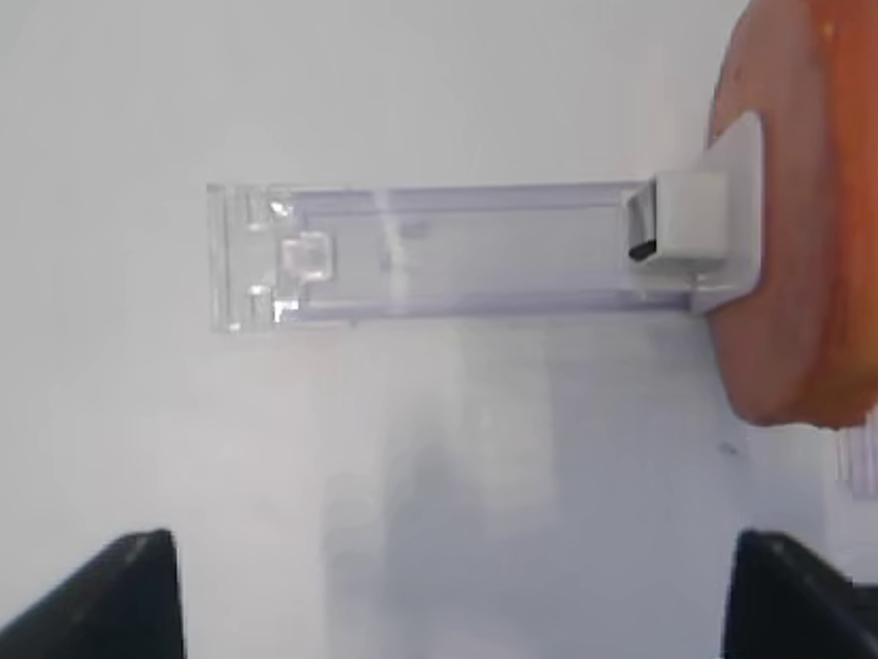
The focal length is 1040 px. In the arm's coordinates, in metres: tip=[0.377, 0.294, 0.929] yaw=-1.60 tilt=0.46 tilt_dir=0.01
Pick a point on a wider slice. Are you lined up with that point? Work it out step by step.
Wider slice: at (830, 329)
Spot straight below the gripper: (457, 486)
Gap right in the image ≈ 0.066 m
Gap up in the image ≈ 0.032 m
Image right, in the arm's axes = (cos(yaw), sin(yaw)) = (cos(-1.60), sin(-1.60)) = (-0.029, -1.000)
Image up, in the arm's axes = (-sin(yaw), cos(yaw)) = (1.000, -0.029)
Move = gap right · image right + gap up · image up = 0.066 · (-0.029, -1.000) + 0.032 · (1.000, -0.029) = (0.030, -0.067) m
Goal = tip + move = (0.377, 0.294) + (0.030, -0.067) = (0.407, 0.227) m
Length of the move = √(0.030² + (-0.067)²) = 0.073 m
Lined up (within 0.02 m)? 0.073 ≥ 0.02, so no
